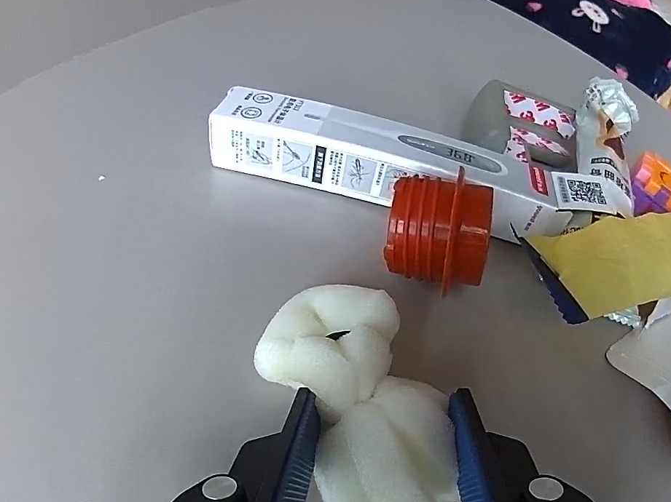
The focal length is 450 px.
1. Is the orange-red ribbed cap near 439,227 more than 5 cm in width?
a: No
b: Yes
a
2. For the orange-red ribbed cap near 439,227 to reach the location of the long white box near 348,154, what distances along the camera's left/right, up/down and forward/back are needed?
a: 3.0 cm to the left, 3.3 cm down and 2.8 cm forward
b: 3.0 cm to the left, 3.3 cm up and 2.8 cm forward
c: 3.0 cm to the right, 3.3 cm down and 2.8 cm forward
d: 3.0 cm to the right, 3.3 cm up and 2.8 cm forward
b
